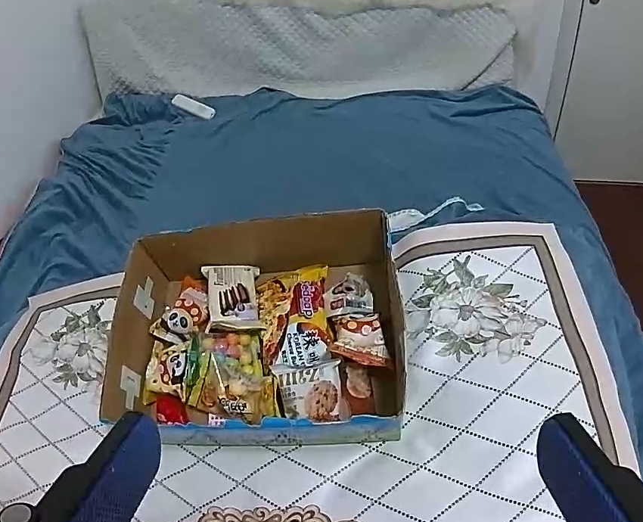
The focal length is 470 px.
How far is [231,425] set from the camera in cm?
42.9

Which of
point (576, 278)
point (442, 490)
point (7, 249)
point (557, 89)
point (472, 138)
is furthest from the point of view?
point (557, 89)

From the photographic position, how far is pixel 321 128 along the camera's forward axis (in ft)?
4.38

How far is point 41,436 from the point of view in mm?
508

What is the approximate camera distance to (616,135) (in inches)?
66.00

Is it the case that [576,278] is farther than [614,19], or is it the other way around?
[614,19]

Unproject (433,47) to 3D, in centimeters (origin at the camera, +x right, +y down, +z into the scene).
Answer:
(35.4, -70.0, 138.2)

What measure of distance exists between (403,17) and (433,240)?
1.05m

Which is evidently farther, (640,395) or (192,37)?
(192,37)

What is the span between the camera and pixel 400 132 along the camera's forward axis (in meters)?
1.30

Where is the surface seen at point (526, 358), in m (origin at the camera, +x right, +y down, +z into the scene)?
(0.236, 0.112, 0.496)

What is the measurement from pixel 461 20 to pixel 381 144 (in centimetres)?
53.2

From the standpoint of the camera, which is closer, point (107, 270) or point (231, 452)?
point (231, 452)

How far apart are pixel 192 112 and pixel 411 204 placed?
0.80m

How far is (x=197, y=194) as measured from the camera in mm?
1165

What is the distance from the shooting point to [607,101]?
1569 millimetres

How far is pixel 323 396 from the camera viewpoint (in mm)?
491

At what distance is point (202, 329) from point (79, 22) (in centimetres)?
137.7

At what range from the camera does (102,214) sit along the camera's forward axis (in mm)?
1105

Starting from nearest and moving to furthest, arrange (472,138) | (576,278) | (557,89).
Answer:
(576,278) → (472,138) → (557,89)

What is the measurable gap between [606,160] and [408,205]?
4.275ft

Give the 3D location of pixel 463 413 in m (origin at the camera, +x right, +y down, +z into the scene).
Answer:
(0.155, 0.167, 0.478)

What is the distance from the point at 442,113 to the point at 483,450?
1126 mm
